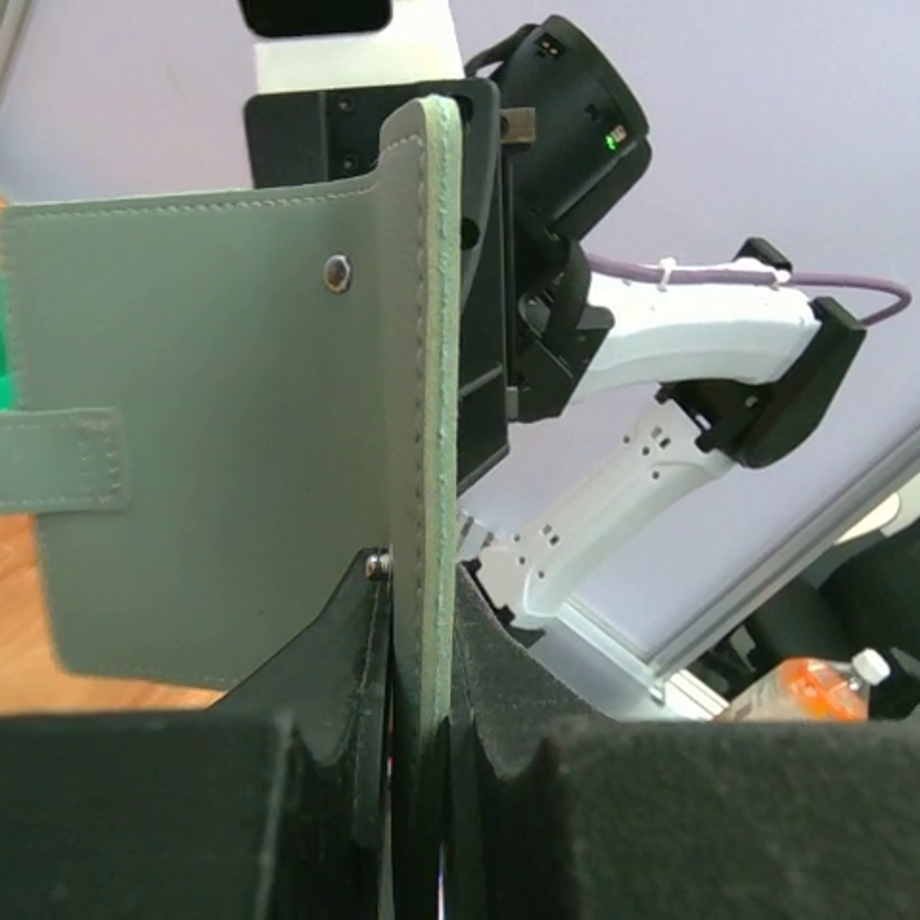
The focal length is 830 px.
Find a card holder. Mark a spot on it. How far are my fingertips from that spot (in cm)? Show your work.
Where the fingertips would meet: pixel (421, 571), depth ≈ 14.9 cm
Card holder: pixel (204, 430), depth ≈ 16.8 cm
Ahead = object depth - fingertip depth = 16.8 - 14.9 = 1.9 cm
Right of the fingertips ≈ -4.4 cm
Down from the fingertips ≈ -2.6 cm
Total distance = sqrt(ahead^2 + right^2 + down^2) = sqrt(1.9^2 + (-4.4)^2 + (-2.6)^2) = 5.5 cm
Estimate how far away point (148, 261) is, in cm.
16.1
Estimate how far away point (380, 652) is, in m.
0.099
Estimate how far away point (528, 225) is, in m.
0.303
